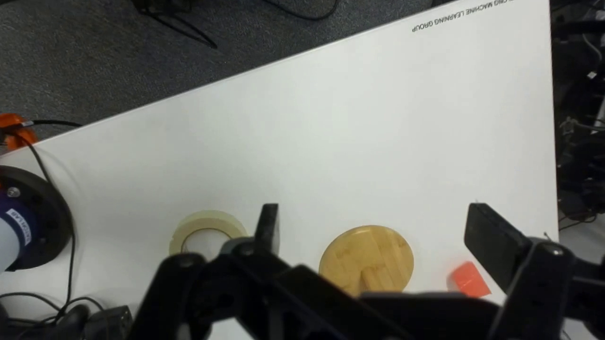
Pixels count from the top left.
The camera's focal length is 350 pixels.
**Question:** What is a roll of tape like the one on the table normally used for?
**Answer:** It is normally used for sticking or sealing things together.

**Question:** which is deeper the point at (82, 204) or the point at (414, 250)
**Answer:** The point at (414, 250) is deeper.

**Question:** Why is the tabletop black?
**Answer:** The tabletop is actually white, not black.

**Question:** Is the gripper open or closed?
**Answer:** It is open.

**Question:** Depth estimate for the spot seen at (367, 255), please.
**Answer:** About 0.579 m from the camera.

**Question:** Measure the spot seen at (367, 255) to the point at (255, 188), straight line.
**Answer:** ~0.219 m

